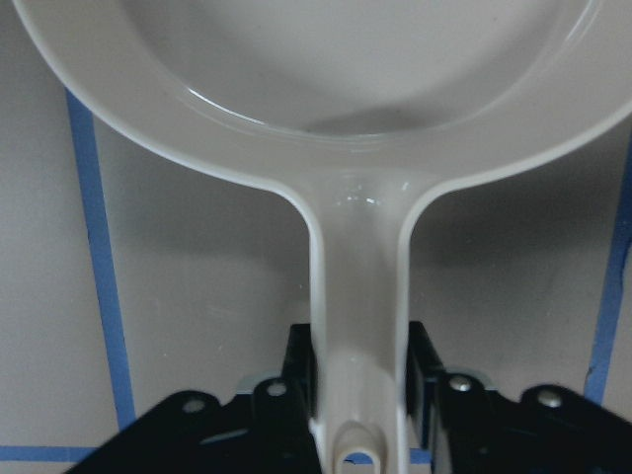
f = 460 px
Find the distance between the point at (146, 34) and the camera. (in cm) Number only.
18.0
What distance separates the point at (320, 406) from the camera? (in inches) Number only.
5.8
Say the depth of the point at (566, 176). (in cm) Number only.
20.1
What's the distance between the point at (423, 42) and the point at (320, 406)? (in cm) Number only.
14.1
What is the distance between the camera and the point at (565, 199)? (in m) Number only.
0.204
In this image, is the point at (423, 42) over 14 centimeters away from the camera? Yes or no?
Yes
